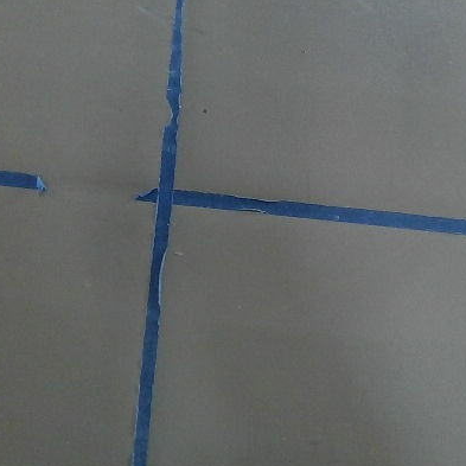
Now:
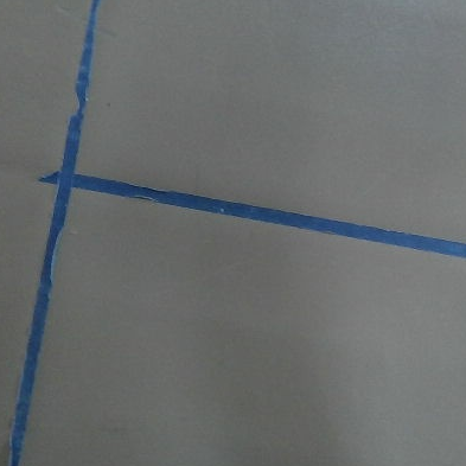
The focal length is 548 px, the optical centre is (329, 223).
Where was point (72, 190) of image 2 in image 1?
[174, 207]
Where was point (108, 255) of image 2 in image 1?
[218, 275]
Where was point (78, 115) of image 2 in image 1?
[173, 125]
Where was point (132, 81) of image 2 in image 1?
[228, 83]
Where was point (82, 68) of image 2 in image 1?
[172, 72]
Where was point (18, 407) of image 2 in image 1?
[135, 442]
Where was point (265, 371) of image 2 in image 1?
[396, 386]
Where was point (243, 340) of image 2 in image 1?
[371, 355]
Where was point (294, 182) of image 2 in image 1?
[414, 180]
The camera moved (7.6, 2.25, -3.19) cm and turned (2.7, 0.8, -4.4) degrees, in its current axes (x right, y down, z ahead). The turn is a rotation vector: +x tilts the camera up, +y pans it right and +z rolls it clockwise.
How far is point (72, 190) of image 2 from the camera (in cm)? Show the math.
Same point in image 1: (174, 207)
Lens distortion: small
Corrected for the turn = (174, 207) rotated by (-2.7, -0.8, 4.4) degrees = (167, 221)
Shift in x = 167 - 72 = 95 px
Pixels from centre = 167 - 329 = -162 px
Depth = (focal length * move right - pixels from centre * move ahead) / shift = (548 * 7.6 - (-162) * (-3.19)) / 95 = (4164.8 - 516.78) / 95 = 3648.02 / 95 = 38.4 cm
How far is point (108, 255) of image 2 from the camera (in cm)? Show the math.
Same point in image 1: (218, 275)
Lens distortion: small
Corrected for the turn = (218, 275) rotated by (-2.7, -0.8, 4.4) degrees = (205, 292)
Shift in x = 205 - 108 = 97 px
Pixels from centre = 205 - 329 = -124 px
Depth = (focal length * move right - pixels from centre * move ahead) / shift = (548 * 7.6 - (-124) * (-3.19)) / 97 = (4164.8 - 395.56) / 97 = 3769.24 / 97 = 38.9 cm
